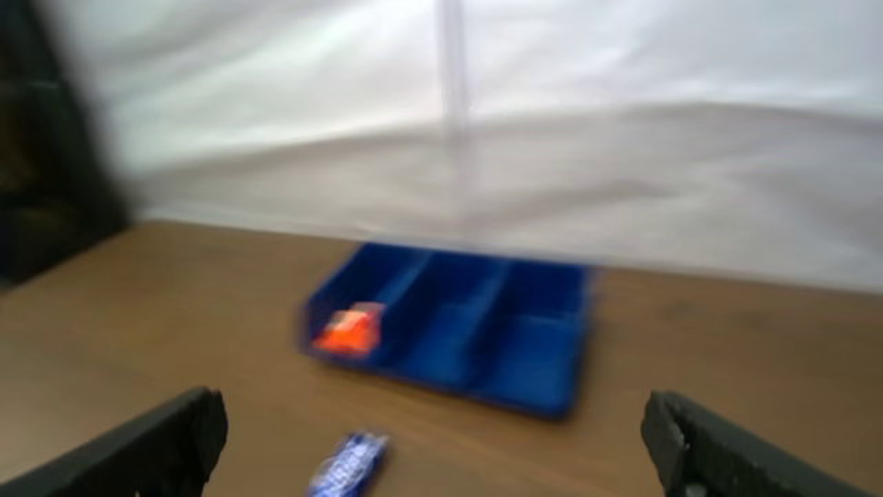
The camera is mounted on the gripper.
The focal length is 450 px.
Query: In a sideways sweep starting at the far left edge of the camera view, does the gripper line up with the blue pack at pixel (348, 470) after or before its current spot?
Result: Before.
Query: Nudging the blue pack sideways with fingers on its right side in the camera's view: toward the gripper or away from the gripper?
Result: Away from the gripper.
